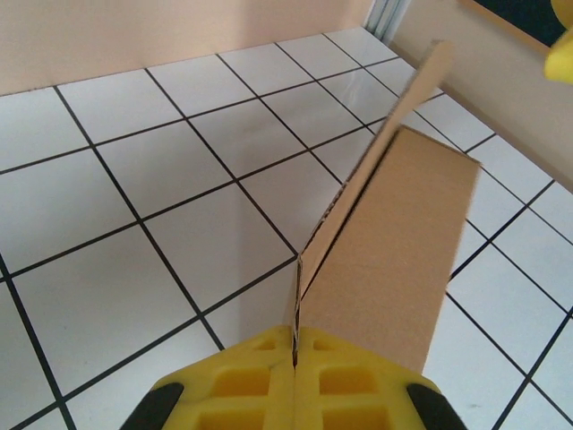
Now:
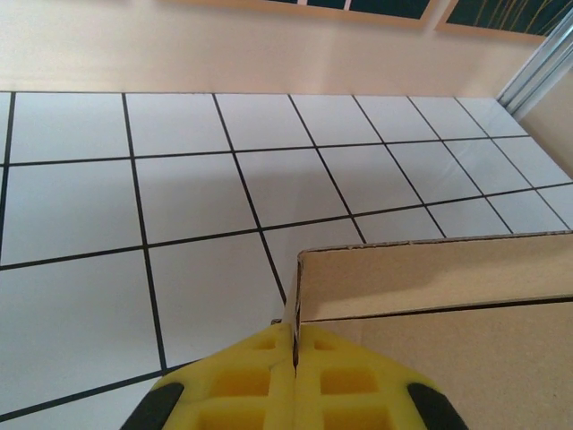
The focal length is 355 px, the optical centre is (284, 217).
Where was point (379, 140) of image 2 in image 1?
[252, 94]
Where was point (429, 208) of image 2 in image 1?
[313, 151]
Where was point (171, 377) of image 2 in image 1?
on the gripper
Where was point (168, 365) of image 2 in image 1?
[62, 391]
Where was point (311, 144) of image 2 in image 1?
[179, 115]
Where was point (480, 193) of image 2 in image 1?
[361, 123]
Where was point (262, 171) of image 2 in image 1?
[130, 157]
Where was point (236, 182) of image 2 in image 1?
[102, 176]
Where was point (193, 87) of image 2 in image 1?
[25, 81]
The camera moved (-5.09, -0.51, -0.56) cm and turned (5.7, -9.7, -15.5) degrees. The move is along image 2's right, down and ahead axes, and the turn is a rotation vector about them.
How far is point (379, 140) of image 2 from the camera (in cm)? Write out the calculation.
Match in image 1: (252, 94)
Lens distortion: small
Without the rotation = (252, 94) rotated by (-5.7, 9.7, 15.5) degrees = (340, 135)
Disparity in x = 340 − 379 = -39 px
Pixels from centre = 340 − 284 = 56 px
Depth = (focal length × move right − pixels from centre × move ahead) / disparity = (355 × (-5.09) − 56 × (-0.56)) / (-39) = (-1806.95 − (-31.36)) / (-39) = -1775.59 / (-39) = 45.5 cm
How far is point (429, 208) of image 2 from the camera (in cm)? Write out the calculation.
Match in image 1: (313, 151)
Lens distortion: small
Without the rotation = (313, 151) rotated by (-5.7, 9.7, 15.5) degrees = (386, 204)
Disparity in x = 386 − 429 = -43 px
Pixels from centre = 386 − 284 = 102 px
Depth = (focal length × move right − pixels from centre × move ahead) / disparity = (355 × (-5.09) − 102 × (-0.56)) / (-43) = (-1806.95 − (-57.12)) / (-43) = -1749.83 / (-43) = 40.7 cm
